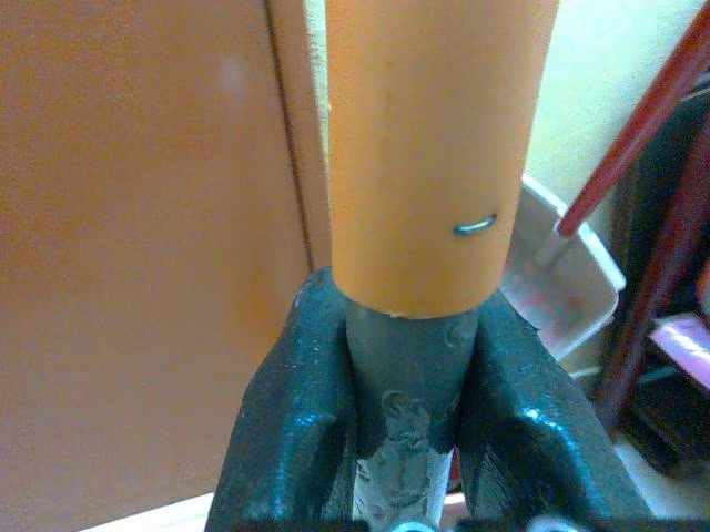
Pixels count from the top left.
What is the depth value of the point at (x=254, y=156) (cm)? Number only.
53.6
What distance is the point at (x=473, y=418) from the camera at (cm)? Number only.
6.9
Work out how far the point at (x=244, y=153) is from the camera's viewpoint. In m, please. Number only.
0.532
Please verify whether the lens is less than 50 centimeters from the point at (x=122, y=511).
No
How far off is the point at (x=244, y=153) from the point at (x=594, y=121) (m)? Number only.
0.490
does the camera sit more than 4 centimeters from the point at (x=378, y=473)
Yes
